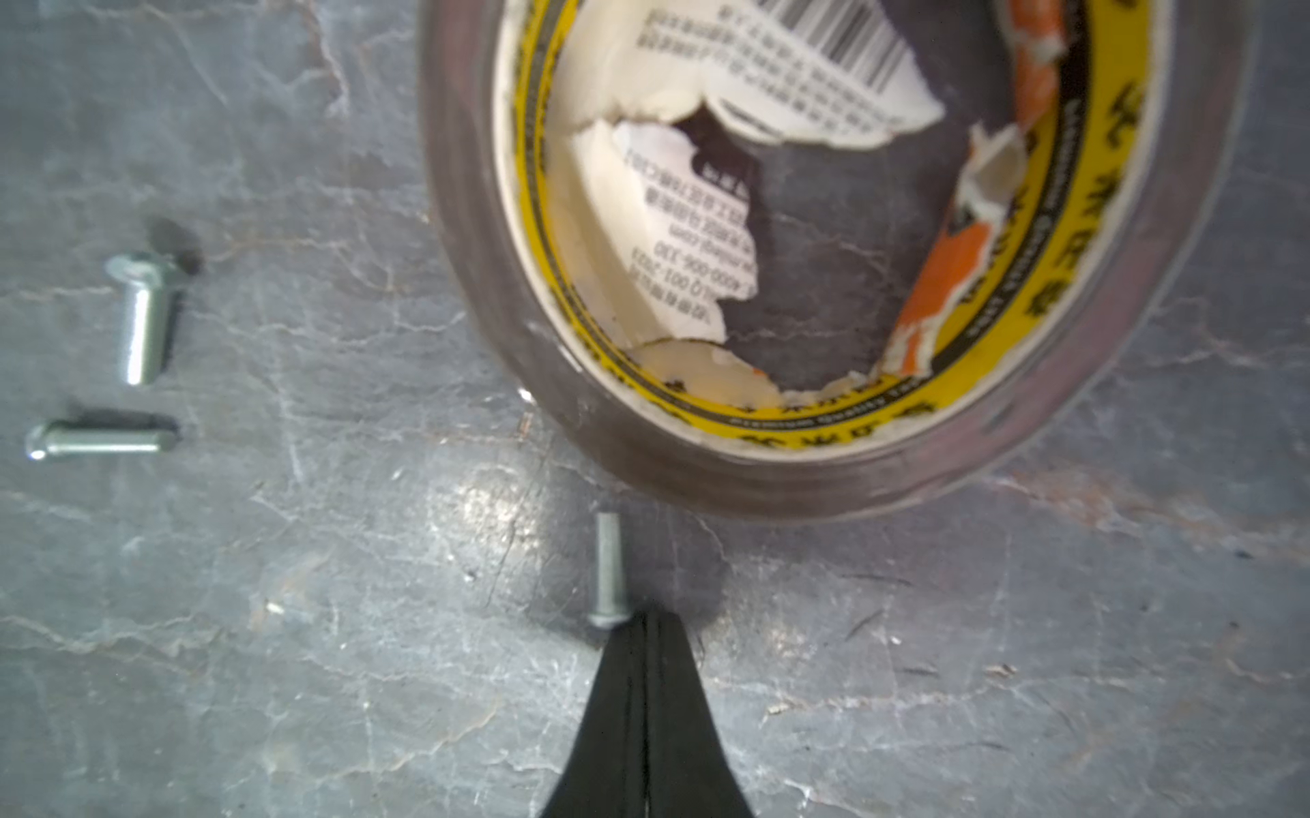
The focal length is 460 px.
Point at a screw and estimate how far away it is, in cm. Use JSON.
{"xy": [152, 277], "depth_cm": 8.0}
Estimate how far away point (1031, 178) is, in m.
0.065
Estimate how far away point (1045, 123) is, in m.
0.064
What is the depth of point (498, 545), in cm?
9.5
